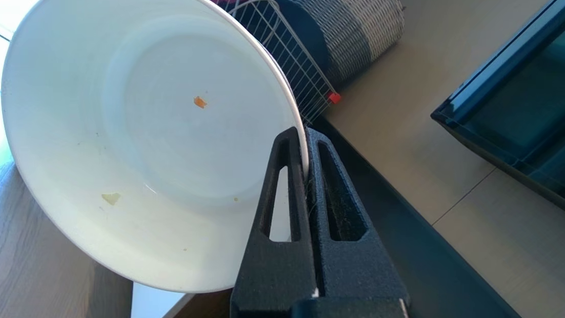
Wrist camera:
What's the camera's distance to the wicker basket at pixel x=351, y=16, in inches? 35.4
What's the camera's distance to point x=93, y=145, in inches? 6.9
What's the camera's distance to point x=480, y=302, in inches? 24.4
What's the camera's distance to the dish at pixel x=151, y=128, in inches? 7.1
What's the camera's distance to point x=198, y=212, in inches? 7.6
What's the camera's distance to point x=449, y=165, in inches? 29.6
